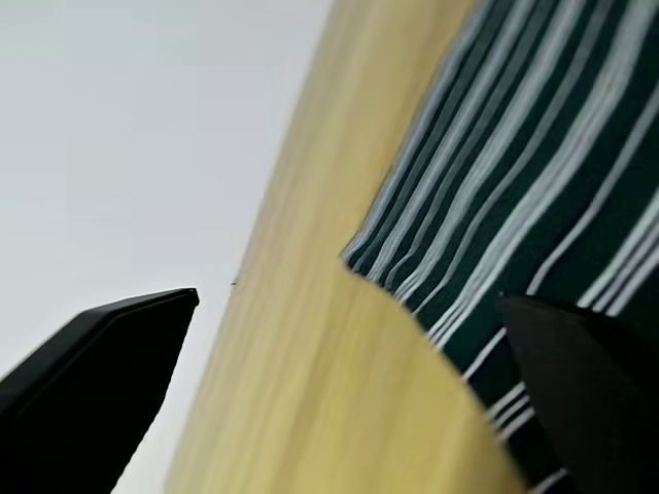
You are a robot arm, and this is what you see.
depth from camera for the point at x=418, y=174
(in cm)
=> The camera is 19.3 cm from the point at x=418, y=174.
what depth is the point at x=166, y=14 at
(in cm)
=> About 53.4 cm from the camera.
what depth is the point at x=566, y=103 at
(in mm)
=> About 120 mm from the camera.
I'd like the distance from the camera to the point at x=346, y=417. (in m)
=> The camera is 0.183 m from the point at x=346, y=417.
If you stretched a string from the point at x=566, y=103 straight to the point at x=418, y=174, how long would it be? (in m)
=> Approximately 0.082 m.
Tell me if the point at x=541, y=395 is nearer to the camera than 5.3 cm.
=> No.
